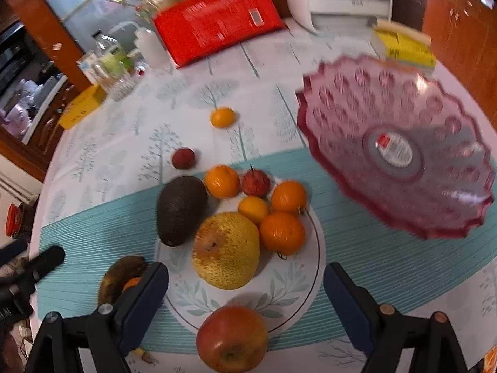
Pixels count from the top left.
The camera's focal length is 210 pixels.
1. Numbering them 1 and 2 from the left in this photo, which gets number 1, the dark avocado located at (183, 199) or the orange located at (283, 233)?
the dark avocado
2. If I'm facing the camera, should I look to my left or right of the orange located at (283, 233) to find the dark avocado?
right
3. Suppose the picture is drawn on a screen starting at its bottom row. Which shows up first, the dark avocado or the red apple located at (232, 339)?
the red apple
